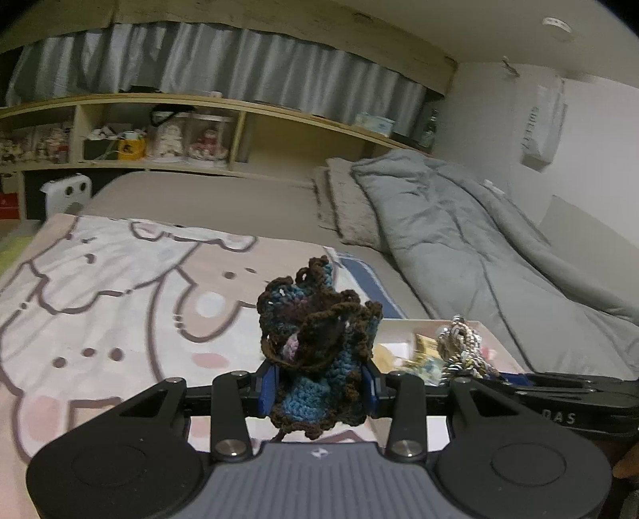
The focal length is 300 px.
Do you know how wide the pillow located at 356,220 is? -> around 4.7 inches
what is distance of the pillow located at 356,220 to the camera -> around 35.0 inches
